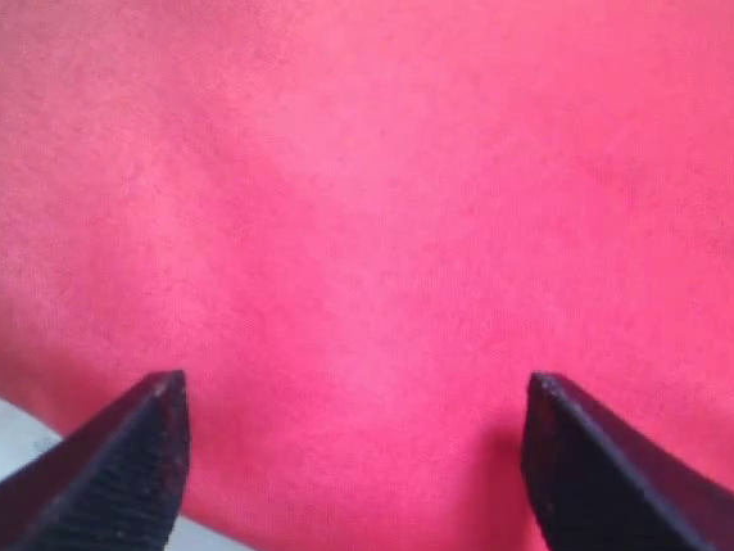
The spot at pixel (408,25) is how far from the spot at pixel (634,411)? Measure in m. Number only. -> 0.093
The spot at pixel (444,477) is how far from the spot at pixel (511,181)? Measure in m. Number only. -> 0.062
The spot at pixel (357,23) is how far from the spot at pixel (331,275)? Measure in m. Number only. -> 0.052
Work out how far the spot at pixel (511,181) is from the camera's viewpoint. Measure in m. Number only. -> 0.134
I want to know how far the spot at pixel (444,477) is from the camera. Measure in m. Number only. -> 0.130
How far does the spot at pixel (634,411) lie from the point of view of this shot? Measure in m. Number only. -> 0.135
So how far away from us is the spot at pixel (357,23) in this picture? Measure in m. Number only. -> 0.128
